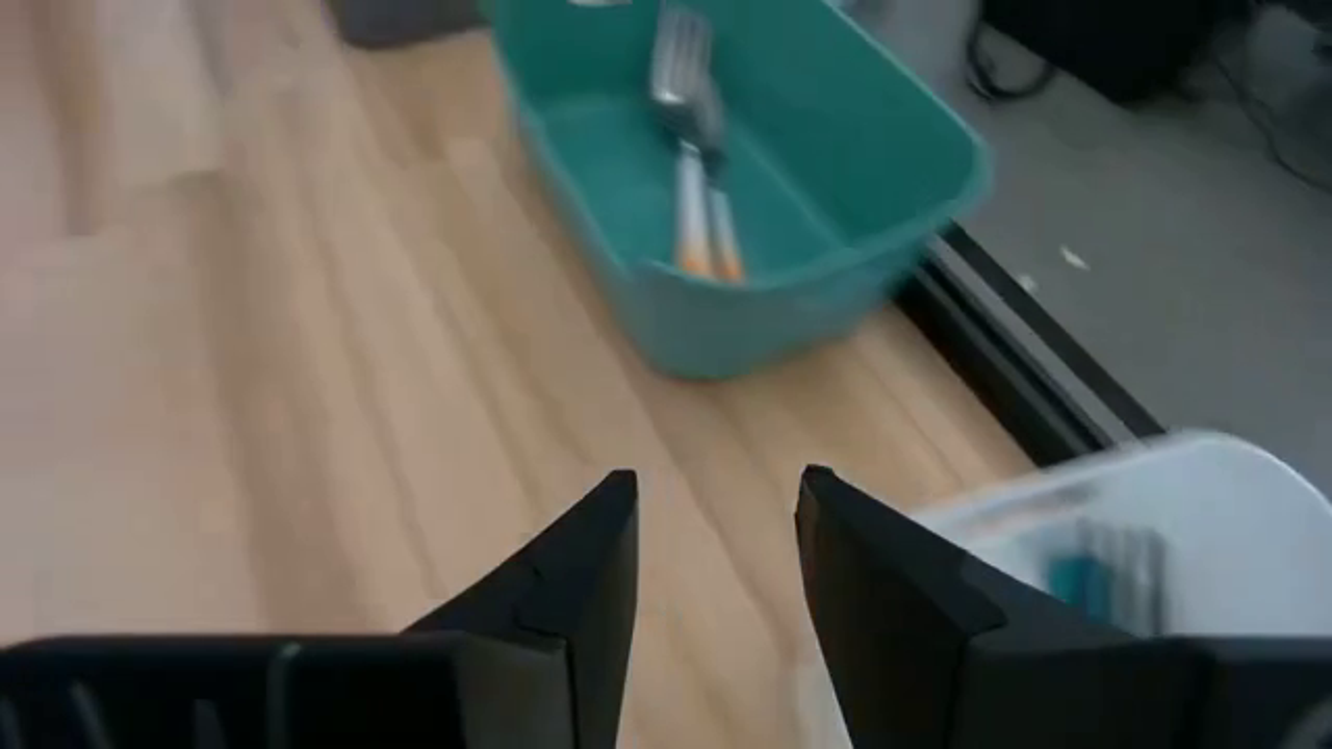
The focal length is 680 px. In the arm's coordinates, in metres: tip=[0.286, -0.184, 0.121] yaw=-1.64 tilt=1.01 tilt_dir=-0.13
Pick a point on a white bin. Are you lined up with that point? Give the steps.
White bin: at (1126, 562)
Spot straight below the gripper: (658, 678)
Offset right in the image ≈ 0.151 m
Offset up in the image ≈ 0.033 m
Image right, in the arm's axes = (cos(yaw), sin(yaw)) = (cos(-1.64), sin(-1.64)) = (-0.069, -0.998)
Image up, in the arm's axes = (-sin(yaw), cos(yaw)) = (0.998, -0.069)
Move = offset right × image right + offset up × image up = 0.151 × (-0.069, -0.998) + 0.033 × (0.998, -0.069) = (0.023, -0.153) m
Goal = tip + move = (0.286, -0.184) + (0.023, -0.153) = (0.309, -0.337) m
Length of the move = √(0.023² + (-0.153)²) = 0.155 m
Lined up (within 0.02 m)? 0.155 ≥ 0.02, so no
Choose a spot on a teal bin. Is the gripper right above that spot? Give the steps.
Teal bin: at (752, 198)
Spot straight below the gripper: (658, 678)
Offset right in the image ≈ 0.043 m
Offset up in the image ≈ 0.217 m
Image right, in the arm's axes = (cos(yaw), sin(yaw)) = (cos(-1.64), sin(-1.64)) = (-0.069, -0.998)
Image up, in the arm's axes = (-sin(yaw), cos(yaw)) = (0.998, -0.069)
Move = offset right × image right + offset up × image up = 0.043 × (-0.069, -0.998) + 0.217 × (0.998, -0.069) = (0.214, -0.058) m
Goal = tip + move = (0.286, -0.184) + (0.214, -0.058) = (0.500, -0.242) m
Length of the move = √(0.214² + (-0.058)²) = 0.222 m
Lined up (within 0.02 m)? 0.222 ≥ 0.02, so no
